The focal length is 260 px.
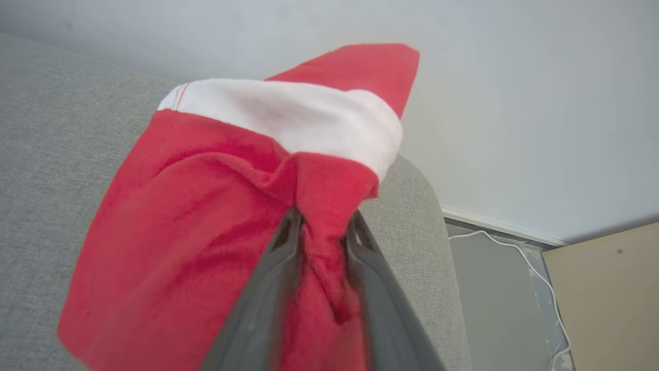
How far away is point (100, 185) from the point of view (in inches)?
5.70

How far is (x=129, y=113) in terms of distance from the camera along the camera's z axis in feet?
0.539

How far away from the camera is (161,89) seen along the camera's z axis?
0.598 feet

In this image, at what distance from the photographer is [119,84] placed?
0.548 ft

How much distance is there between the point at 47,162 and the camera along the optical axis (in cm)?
13.3

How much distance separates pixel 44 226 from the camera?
0.125m

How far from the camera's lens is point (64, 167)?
0.137 metres

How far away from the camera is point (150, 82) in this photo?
17.8 cm

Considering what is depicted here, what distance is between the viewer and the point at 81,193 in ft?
0.454
